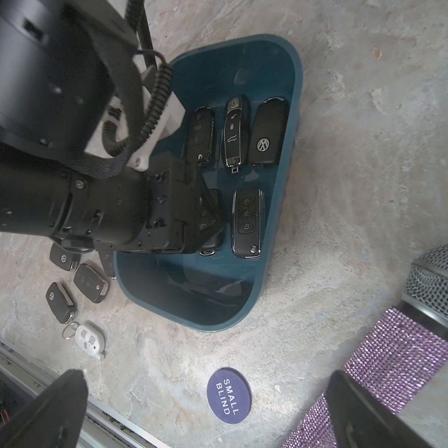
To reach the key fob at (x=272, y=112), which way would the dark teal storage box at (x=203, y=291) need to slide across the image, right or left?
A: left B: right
B
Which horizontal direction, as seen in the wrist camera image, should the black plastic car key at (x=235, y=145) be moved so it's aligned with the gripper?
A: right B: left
B
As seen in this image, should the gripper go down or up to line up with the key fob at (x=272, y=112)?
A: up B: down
A
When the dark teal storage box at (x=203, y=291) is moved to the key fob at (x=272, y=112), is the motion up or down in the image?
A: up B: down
A
